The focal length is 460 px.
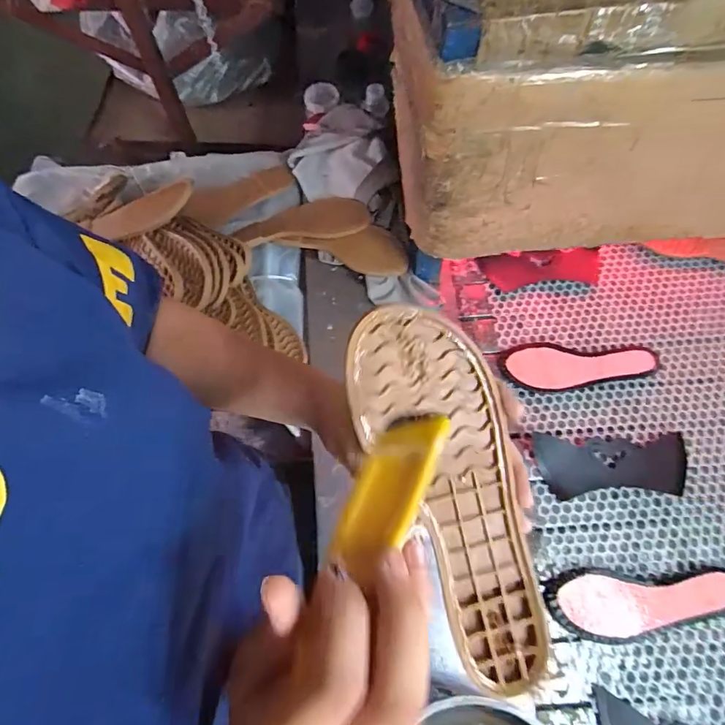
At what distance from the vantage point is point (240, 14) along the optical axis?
31.66 inches

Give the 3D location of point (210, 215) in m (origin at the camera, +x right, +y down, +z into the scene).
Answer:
(-0.270, -0.262, 0.823)

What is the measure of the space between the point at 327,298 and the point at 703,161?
513 mm

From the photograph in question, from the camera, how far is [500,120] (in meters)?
0.46

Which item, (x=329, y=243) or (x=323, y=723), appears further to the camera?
(x=329, y=243)

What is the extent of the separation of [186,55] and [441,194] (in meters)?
0.67

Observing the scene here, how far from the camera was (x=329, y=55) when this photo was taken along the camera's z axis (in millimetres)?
1033

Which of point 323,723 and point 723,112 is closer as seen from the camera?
point 323,723

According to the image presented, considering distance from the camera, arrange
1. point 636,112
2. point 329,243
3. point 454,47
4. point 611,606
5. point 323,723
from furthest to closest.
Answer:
point 329,243 > point 611,606 > point 636,112 > point 454,47 > point 323,723

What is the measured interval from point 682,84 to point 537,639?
496mm

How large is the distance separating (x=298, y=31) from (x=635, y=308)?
2.959 feet

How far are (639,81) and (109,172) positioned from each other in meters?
0.85

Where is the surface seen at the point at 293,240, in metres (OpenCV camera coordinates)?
(-0.114, -0.201, 0.763)

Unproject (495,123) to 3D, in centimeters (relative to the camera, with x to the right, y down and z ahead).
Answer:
(13.4, -24.1, 46.6)

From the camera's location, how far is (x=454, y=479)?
0.946ft

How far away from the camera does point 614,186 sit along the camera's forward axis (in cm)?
55.1

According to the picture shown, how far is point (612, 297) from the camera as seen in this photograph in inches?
30.05

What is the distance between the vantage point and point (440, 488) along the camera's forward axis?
28.6 cm

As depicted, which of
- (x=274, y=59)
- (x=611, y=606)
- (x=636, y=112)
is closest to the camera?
(x=636, y=112)

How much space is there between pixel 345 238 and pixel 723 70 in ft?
1.63

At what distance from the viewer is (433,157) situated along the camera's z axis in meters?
0.51

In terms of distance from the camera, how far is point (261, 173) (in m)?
0.85

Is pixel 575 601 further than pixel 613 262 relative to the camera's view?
No
